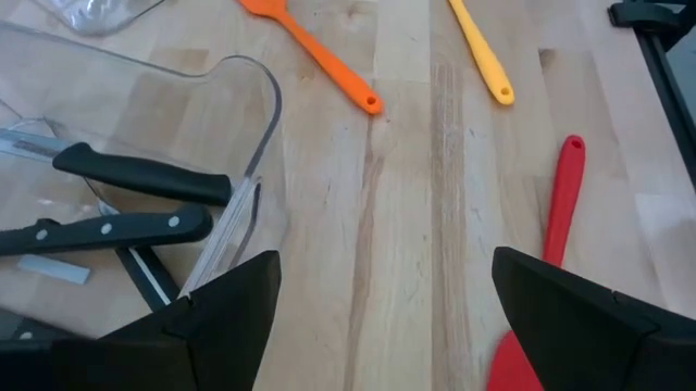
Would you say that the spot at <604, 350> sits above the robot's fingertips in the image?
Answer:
no
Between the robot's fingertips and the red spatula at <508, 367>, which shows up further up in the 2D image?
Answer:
the robot's fingertips
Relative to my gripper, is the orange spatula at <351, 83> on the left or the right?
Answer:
left
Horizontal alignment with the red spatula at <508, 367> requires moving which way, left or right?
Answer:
right
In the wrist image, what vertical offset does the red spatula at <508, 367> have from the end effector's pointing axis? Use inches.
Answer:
down by 3.4 inches
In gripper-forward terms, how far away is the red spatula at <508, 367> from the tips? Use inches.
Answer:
1.7 inches
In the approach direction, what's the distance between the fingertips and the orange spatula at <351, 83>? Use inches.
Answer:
7.3 inches
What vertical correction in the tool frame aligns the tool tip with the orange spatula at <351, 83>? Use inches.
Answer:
up by 1.9 inches
